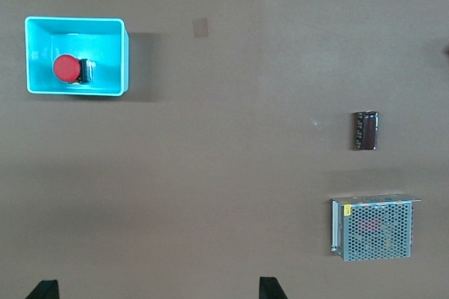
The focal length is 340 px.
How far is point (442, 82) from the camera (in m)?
0.546
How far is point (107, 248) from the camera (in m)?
0.609
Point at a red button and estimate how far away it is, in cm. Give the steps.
Position in the image: (66, 65)
Opposite edges: (66, 54), (66, 81)
Size in pixels = 81 - 54 = 27 px
Physical size ≈ 3.8 cm
Distance = focal length × physical size / size in pixels = 340 × 3.8 / 27 = 47.9 cm
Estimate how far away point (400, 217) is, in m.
0.550
